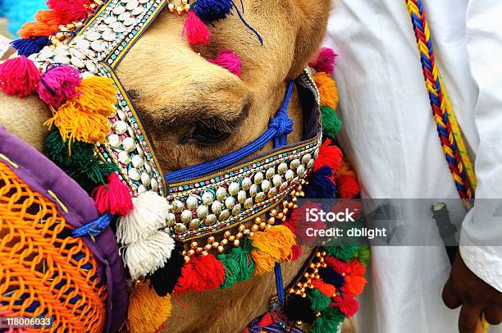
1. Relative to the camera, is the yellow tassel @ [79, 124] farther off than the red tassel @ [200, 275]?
No.
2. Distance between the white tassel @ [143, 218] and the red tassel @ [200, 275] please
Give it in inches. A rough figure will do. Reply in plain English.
Straight-line distance, the white tassel @ [143, 218] to the red tassel @ [200, 275]: 6 in.
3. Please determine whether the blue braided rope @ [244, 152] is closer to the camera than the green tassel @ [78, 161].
No.
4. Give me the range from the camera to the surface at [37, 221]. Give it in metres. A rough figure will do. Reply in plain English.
The surface at [37, 221] sits 0.78 m from the camera.
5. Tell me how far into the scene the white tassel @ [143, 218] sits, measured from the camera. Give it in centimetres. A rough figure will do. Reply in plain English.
Looking through the camera, the white tassel @ [143, 218] is about 85 cm away.
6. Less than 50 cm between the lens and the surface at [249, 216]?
No.
